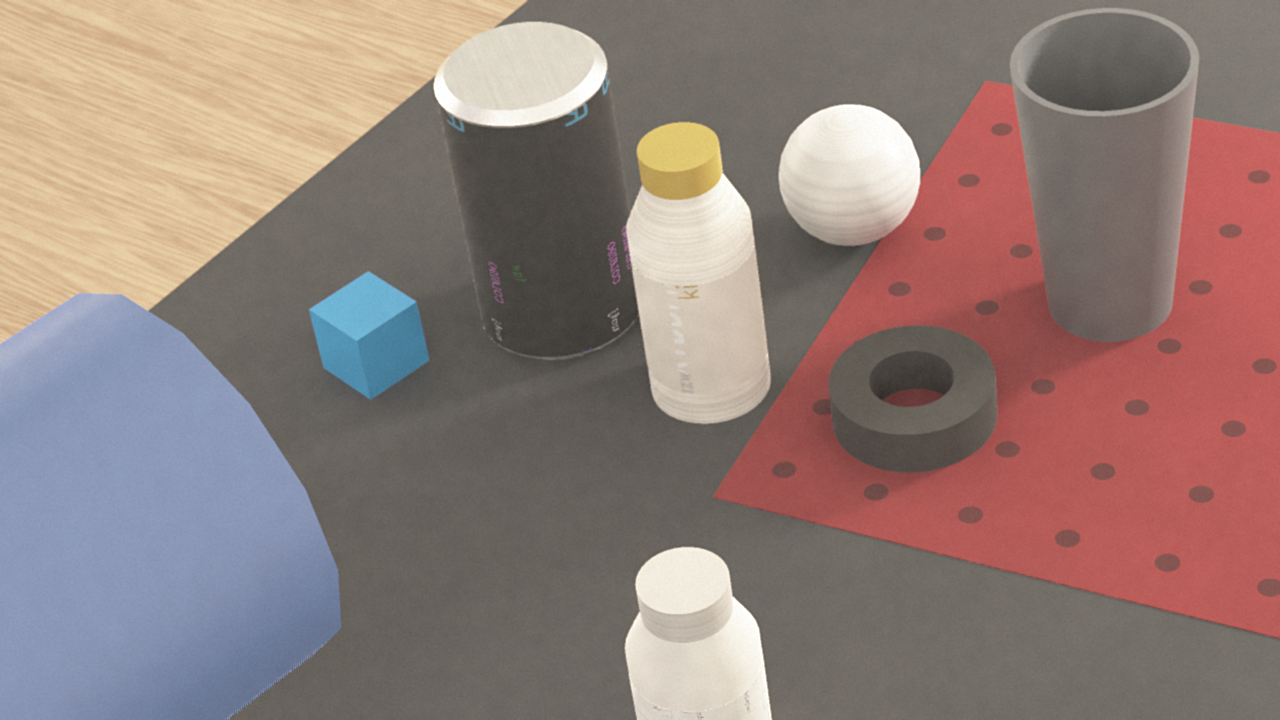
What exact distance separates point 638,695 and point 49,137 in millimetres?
1850

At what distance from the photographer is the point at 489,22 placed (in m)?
2.760

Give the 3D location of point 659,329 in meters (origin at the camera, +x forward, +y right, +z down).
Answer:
(1.116, 0.007, -0.011)

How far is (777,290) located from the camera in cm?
119.6

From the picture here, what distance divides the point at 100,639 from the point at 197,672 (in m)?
0.024

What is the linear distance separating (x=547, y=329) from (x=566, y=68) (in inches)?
4.27

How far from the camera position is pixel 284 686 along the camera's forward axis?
1.060 m

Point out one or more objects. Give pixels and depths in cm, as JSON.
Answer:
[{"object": "ball", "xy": [849, 175], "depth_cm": 117.2}, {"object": "can", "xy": [540, 188], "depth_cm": 112.0}]

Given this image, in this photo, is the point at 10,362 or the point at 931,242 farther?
the point at 931,242

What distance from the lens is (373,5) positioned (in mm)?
2807

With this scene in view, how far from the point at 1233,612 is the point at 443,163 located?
427mm

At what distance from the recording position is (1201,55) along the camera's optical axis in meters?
1.282

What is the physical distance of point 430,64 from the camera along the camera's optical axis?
2719 millimetres

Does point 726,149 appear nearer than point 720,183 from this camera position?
No

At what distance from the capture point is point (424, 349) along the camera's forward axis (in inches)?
46.62

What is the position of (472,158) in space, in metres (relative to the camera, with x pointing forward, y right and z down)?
(1.119, -0.063, -0.076)

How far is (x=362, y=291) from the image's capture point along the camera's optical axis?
1178 mm

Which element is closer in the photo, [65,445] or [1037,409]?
[65,445]
